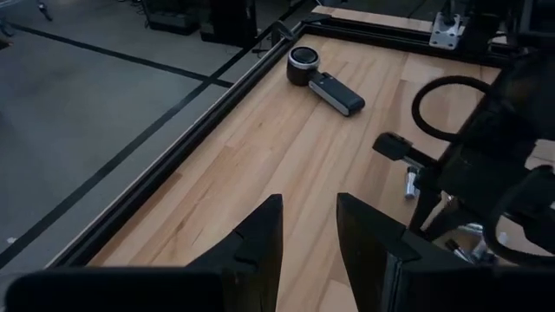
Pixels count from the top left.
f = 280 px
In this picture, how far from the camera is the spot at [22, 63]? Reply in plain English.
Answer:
About 2314 mm.
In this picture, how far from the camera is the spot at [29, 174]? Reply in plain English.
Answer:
About 1490 mm.
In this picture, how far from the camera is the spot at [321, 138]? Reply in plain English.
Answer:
About 439 mm.
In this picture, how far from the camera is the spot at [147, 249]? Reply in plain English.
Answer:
About 321 mm.
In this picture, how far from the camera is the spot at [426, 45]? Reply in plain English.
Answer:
About 593 mm.
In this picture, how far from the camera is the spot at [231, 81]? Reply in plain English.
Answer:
About 2039 mm.
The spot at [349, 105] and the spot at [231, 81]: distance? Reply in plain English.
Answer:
Around 1714 mm.
